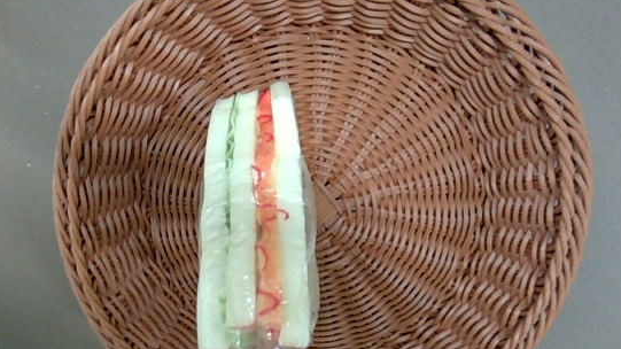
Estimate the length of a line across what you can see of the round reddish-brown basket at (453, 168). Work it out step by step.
Real size ≈ 28.7 cm
Edge pixels: (54, 193), (590, 193)
Size in the image = 590 - 54 = 536 px
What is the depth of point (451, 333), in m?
0.28
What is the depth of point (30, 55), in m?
0.29
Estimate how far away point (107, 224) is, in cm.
27.3
